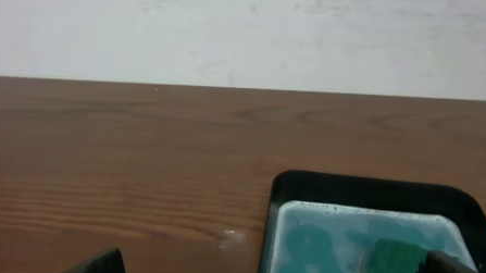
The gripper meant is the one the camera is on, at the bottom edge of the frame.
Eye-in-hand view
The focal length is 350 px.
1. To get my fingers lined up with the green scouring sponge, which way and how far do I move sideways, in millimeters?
92mm right
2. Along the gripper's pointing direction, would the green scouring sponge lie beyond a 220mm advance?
no
